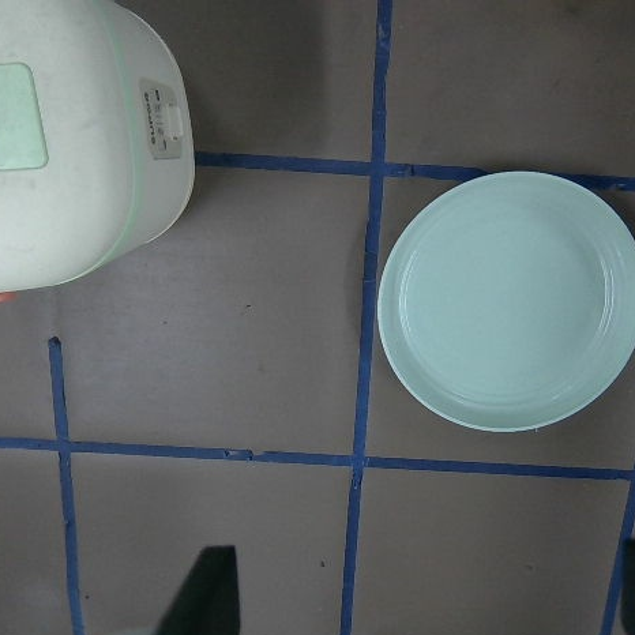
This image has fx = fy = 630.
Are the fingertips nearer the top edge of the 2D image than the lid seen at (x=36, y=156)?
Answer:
no
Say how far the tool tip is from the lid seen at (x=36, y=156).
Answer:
25.0 centimeters
